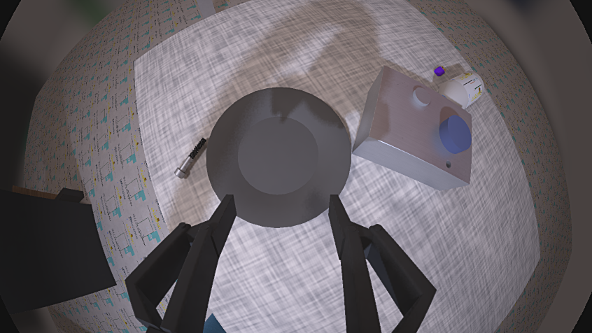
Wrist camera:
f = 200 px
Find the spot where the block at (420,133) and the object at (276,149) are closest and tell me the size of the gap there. 0.5 cm
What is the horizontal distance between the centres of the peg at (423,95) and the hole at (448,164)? 9.2 cm
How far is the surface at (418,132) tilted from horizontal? 0°
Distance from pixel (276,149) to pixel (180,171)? 13.6 cm
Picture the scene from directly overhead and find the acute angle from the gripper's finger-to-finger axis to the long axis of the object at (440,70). 34°
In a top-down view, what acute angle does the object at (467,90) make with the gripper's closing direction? 28°
